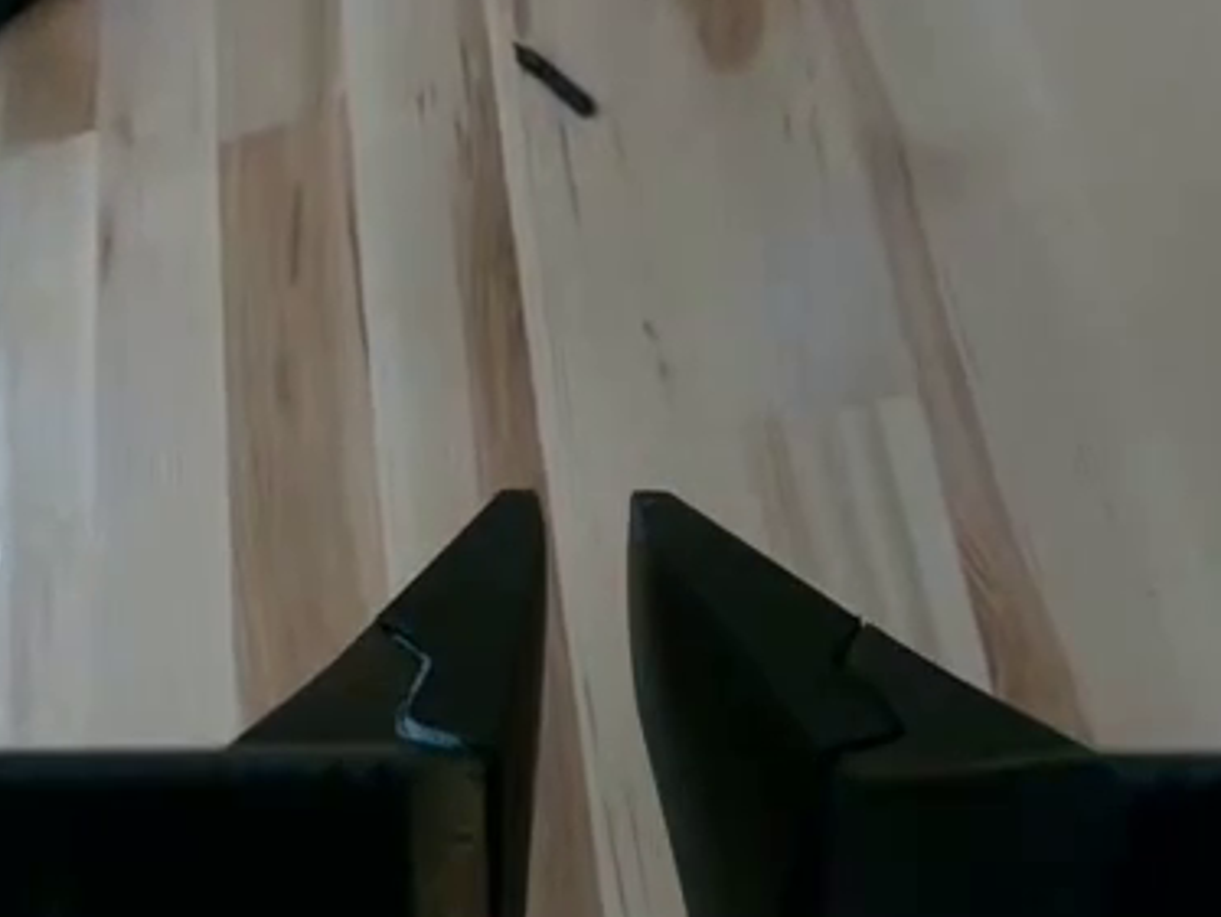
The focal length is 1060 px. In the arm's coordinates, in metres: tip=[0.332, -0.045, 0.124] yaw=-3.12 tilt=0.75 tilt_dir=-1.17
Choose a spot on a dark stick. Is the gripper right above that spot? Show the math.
Dark stick: at (533, 60)
Going straight down, the gripper lands at: (759, 641)
Offset right in the picture ≈ -0.048 m
Offset up in the picture ≈ 0.154 m
Picture right, in the arm's axes = (cos(yaw), sin(yaw)) = (cos(-3.12), sin(-3.12)) = (-1.000, -0.022)
Picture up, in the arm's axes = (-sin(yaw), cos(yaw)) = (0.022, -1.000)
Move = offset right × picture right + offset up × picture up = -0.048 × (-1.000, -0.022) + 0.154 × (0.022, -1.000) = (0.051, -0.153) m
New position = tip + move = (0.332, -0.045) + (0.051, -0.153) = (0.383, -0.198) m
Length of the move = √(0.051² + (-0.153)²) = 0.161 m
Lined up (within 0.02 m)? 0.161 ≥ 0.02, so no
